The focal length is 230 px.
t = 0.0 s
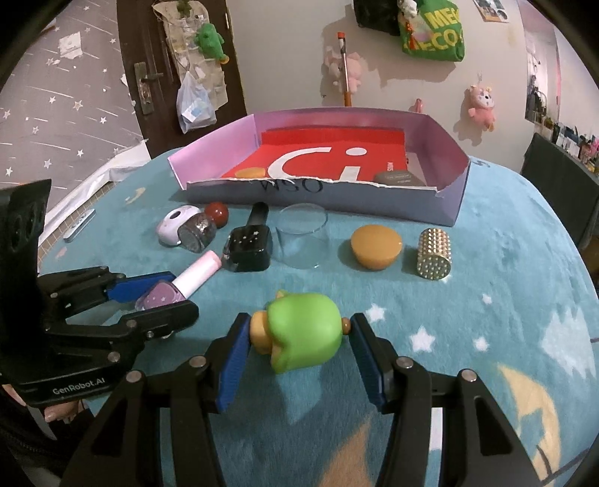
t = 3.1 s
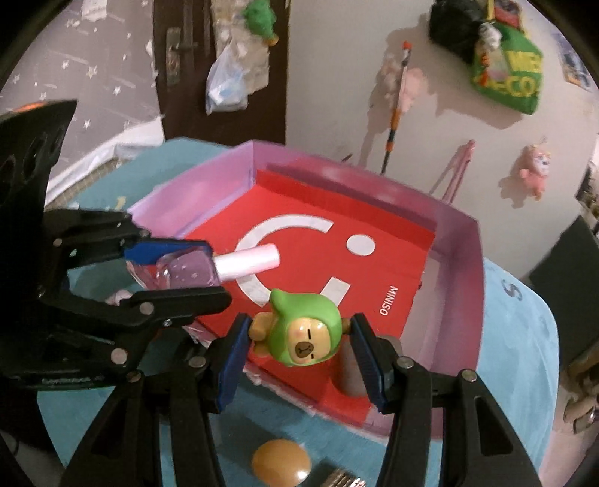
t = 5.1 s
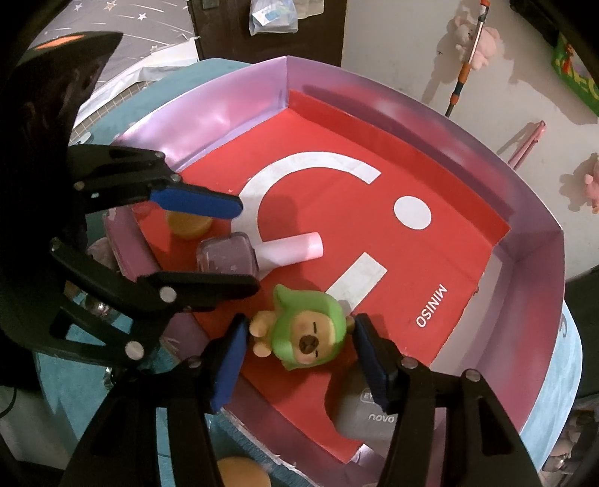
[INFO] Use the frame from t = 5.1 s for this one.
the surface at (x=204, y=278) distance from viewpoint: 9.6 cm
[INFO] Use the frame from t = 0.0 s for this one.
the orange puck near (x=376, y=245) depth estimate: 15.1 cm
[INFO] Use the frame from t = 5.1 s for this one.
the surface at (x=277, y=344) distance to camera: 9.9 cm
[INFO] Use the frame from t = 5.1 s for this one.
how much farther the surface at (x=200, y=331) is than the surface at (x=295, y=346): 2.6 cm
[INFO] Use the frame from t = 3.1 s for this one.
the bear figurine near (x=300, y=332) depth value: 10.1 cm
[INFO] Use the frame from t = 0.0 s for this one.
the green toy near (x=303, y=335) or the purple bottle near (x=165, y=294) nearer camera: the green toy
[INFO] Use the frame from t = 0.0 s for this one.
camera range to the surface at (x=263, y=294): 15.5 cm
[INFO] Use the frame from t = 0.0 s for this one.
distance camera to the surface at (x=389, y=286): 14.5 cm
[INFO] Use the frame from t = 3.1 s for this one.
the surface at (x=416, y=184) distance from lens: 106.7 cm
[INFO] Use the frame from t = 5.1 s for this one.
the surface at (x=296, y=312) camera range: 10.1 cm
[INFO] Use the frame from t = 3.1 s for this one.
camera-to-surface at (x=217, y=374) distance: 7.0 cm
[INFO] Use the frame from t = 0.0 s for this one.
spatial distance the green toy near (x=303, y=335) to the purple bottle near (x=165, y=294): 10.7 cm
